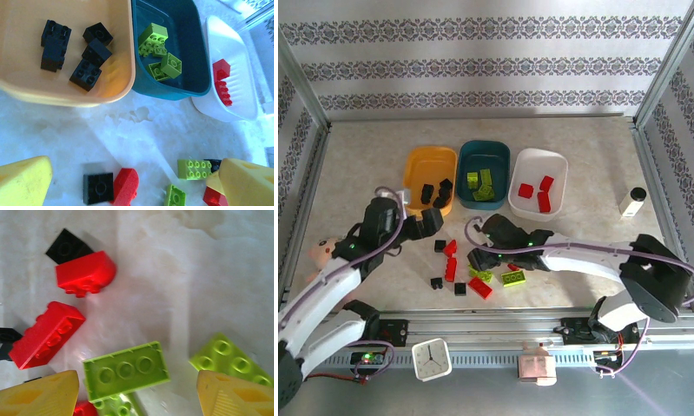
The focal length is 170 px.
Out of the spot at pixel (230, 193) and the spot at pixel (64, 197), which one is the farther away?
The spot at pixel (64, 197)

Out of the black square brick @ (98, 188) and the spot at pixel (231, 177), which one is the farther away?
The black square brick @ (98, 188)

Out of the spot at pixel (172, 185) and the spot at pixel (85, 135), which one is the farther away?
The spot at pixel (172, 185)

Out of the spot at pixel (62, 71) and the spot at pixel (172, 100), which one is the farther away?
The spot at pixel (172, 100)

